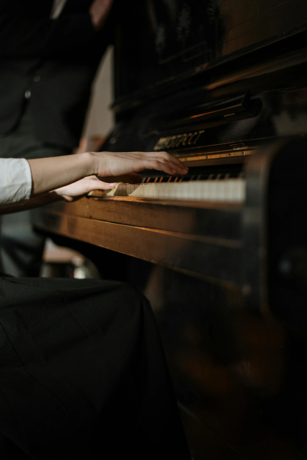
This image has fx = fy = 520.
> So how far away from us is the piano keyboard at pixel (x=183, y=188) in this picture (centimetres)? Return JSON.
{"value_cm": 87.8}
